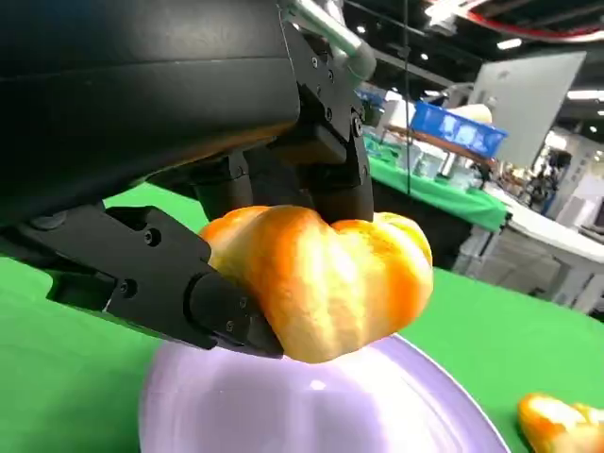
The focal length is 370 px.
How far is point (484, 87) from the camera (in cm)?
141.5
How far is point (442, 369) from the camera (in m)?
0.249
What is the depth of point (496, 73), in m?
1.372
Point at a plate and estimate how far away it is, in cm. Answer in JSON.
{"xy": [396, 415], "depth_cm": 22.7}
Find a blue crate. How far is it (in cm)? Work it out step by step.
Pixel: (461, 128)
Edges: (452, 144), (462, 116)
Size in the image = √((462 - 452)² + (144 - 116)²) = 30 px
Actual size ≈ 6.9 cm
Distance = focal length × actual size / size in the image = 370 × 6.9 / 30 = 85.1 cm
